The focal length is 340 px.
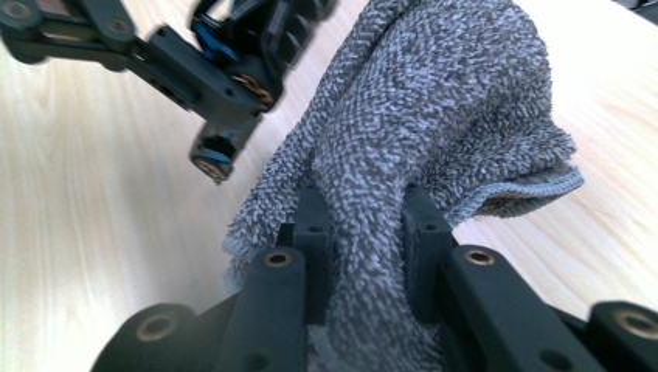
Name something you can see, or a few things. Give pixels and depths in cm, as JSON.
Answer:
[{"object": "grey terry cloth", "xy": [433, 99], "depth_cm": 8.3}]

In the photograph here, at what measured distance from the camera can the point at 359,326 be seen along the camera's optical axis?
0.233ft

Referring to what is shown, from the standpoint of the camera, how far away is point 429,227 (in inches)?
2.92

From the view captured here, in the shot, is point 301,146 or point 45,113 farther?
point 45,113

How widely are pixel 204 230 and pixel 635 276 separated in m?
0.278

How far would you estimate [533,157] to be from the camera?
9.5 centimetres

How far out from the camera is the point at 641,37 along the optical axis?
0.295 m

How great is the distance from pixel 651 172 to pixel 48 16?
33.5cm

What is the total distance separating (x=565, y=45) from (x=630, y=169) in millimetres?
130

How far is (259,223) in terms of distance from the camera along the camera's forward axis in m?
0.090

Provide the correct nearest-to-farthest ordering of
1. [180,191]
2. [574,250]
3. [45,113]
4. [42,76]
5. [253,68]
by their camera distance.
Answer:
[253,68]
[574,250]
[180,191]
[45,113]
[42,76]

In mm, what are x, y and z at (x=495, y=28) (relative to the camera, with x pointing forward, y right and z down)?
(89, 45, -42)

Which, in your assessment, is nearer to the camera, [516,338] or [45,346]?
[516,338]

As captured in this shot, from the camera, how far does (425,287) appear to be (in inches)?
2.88

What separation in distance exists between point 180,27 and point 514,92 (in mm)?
375

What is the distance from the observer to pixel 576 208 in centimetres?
22.5

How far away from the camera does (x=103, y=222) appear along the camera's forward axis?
0.832 feet

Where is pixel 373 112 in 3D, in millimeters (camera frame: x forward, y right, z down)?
(85, 11, -18)
